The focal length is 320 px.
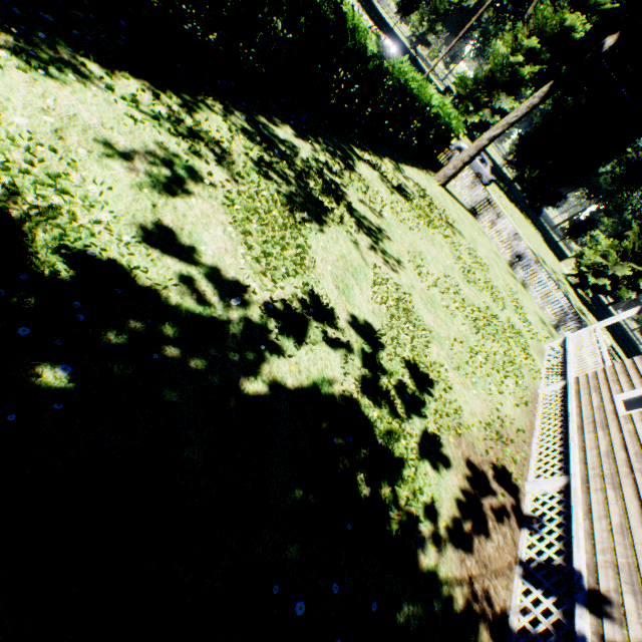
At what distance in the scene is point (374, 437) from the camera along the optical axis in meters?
4.72

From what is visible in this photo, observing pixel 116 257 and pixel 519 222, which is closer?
pixel 116 257

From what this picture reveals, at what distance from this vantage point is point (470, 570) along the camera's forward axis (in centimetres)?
473

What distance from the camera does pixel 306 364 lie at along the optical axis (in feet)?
15.2

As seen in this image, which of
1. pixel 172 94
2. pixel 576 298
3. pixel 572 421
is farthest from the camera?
pixel 576 298

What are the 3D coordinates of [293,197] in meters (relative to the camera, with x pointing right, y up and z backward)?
(-0.58, 2.60, -6.74)

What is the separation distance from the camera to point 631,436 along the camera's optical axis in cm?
656

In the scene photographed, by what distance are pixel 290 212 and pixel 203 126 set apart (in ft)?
7.05

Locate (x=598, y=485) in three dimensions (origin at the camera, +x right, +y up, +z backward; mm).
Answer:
(5130, -3034, -5938)

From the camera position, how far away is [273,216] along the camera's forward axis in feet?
19.2

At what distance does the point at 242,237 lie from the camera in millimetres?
5094

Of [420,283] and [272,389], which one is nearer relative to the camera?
[272,389]

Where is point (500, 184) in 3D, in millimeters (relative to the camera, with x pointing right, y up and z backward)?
(26060, 19928, -46719)

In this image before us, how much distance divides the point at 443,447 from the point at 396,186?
31.6 ft

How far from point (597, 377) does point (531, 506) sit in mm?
5278

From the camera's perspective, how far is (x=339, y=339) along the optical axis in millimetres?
5359

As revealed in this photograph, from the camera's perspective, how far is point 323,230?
6867 mm

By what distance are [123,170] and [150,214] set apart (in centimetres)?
73

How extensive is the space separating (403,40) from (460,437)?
314 ft

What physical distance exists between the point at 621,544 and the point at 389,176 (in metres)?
11.6

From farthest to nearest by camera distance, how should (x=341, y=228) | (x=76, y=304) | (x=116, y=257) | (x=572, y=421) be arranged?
(x=572, y=421) → (x=341, y=228) → (x=116, y=257) → (x=76, y=304)

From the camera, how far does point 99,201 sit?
12.2ft

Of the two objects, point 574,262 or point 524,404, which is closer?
point 524,404
